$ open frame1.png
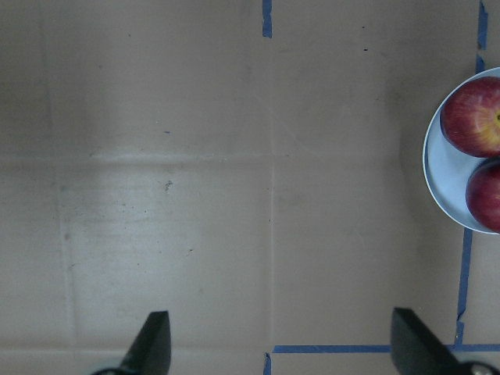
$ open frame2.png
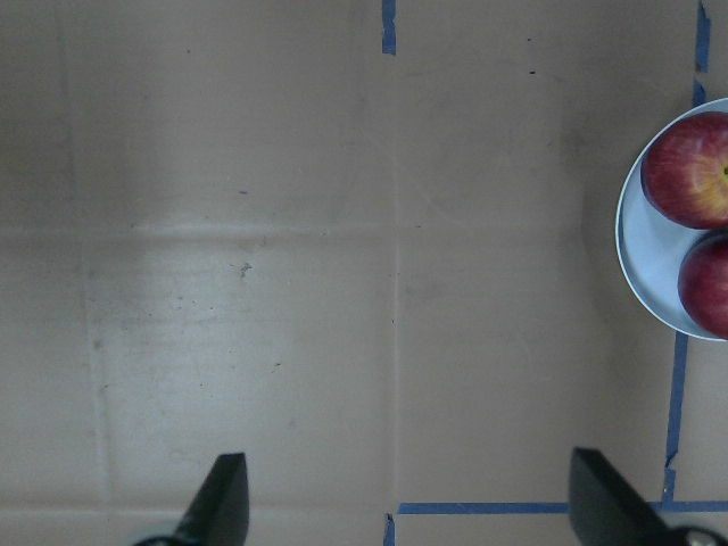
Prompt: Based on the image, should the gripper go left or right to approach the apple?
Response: right

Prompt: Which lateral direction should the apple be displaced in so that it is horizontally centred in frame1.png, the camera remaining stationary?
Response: left

